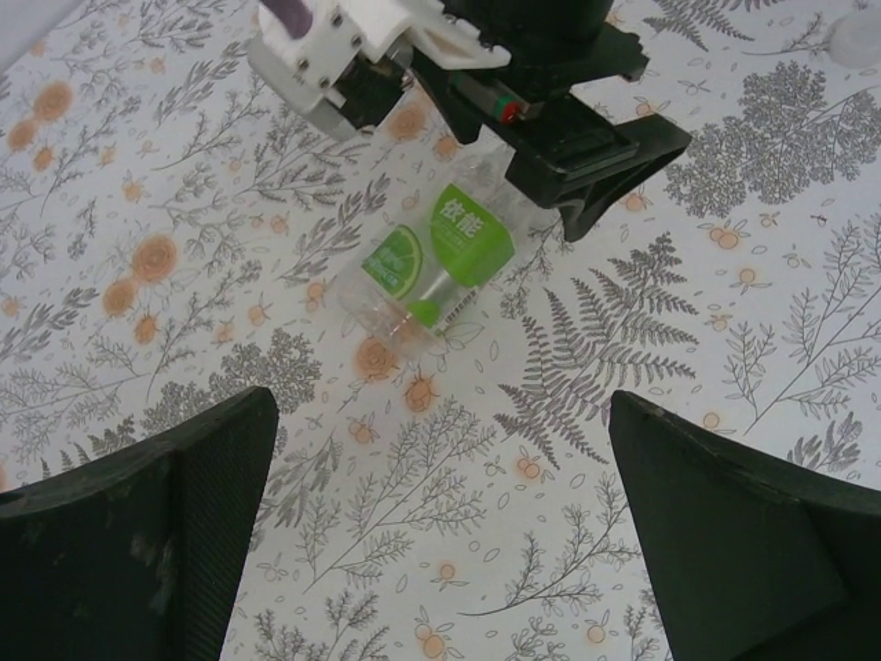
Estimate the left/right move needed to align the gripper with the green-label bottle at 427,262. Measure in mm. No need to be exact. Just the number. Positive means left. +8
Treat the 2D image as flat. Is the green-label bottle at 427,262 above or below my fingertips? above
